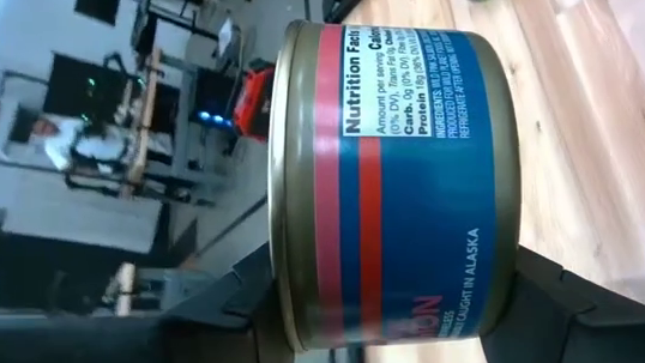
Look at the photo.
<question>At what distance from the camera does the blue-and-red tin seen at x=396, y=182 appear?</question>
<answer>2.6 inches</answer>
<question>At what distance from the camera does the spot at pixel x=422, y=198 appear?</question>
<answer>2.6 inches</answer>
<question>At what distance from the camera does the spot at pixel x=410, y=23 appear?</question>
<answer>23.1 inches</answer>
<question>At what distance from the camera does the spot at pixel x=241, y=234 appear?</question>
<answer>133.6 inches</answer>
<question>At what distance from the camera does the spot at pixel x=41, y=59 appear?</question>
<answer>143.5 inches</answer>
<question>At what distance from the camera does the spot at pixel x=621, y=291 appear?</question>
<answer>11.6 inches</answer>
